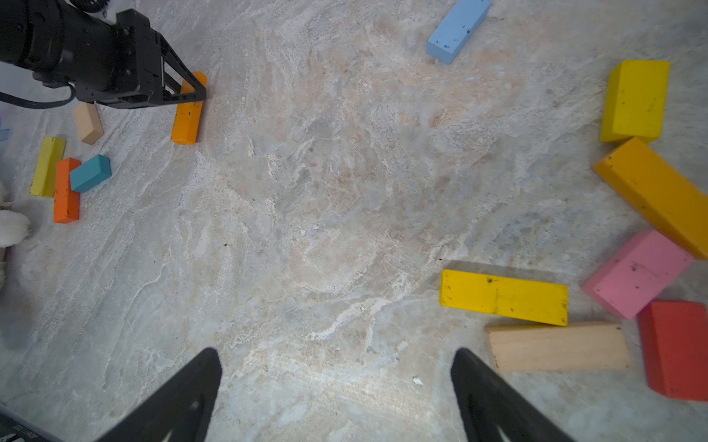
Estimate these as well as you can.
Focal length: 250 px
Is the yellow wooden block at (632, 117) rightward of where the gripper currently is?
Yes
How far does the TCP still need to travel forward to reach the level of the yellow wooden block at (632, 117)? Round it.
16 centimetres
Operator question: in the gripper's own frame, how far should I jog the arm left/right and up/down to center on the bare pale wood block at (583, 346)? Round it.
Right by 19 centimetres, then down by 8 centimetres
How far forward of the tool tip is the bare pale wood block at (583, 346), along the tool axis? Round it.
7 centimetres
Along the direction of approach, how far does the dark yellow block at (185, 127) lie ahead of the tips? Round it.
27 centimetres
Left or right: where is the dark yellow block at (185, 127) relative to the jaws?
Left
